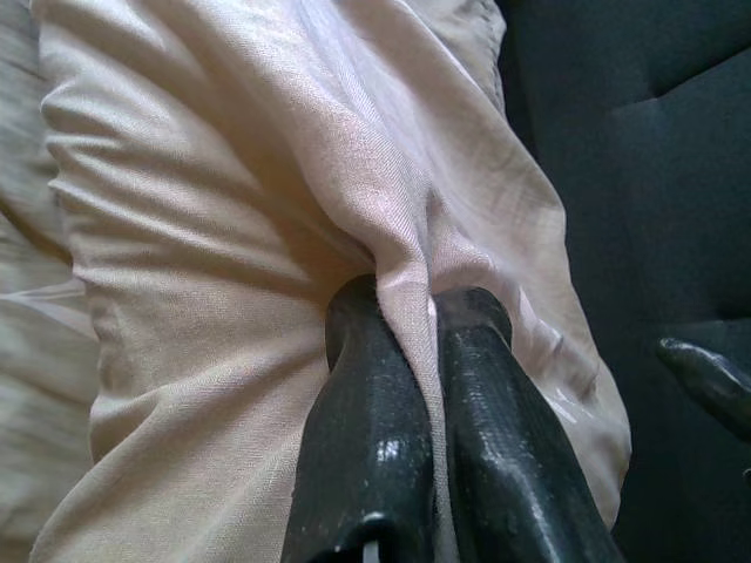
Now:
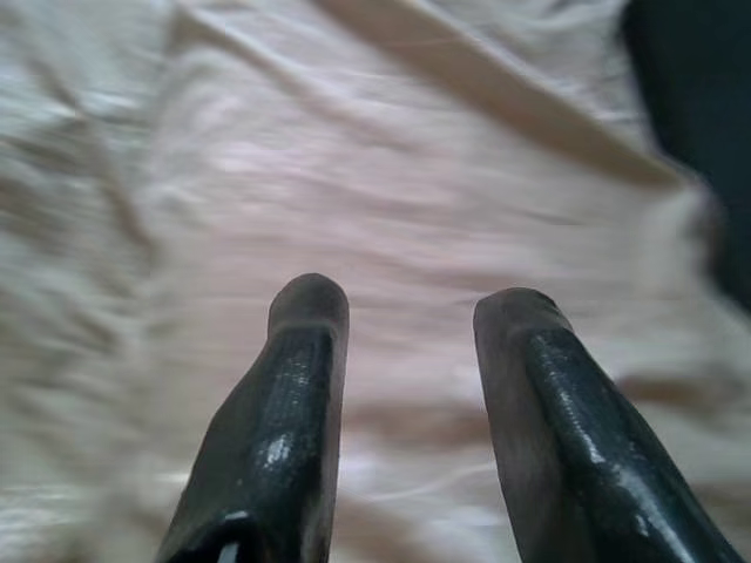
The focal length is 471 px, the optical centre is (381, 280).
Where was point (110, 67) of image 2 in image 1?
out of view
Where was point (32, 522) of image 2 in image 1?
out of view
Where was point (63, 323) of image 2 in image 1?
out of view
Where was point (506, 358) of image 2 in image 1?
on the gripper
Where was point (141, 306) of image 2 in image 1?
out of view
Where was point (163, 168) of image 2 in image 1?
out of view
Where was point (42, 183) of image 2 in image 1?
out of view
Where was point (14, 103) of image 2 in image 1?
out of view
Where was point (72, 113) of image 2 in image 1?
out of view
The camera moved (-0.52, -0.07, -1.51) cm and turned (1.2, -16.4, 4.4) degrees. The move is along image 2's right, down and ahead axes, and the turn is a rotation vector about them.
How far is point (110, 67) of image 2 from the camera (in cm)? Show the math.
Same point in image 1: out of view, so can't triangulate
Depth ≈ 35.2 cm
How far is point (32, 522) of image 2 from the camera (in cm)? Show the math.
Same point in image 1: out of view, so can't triangulate
Depth ≈ 24.9 cm
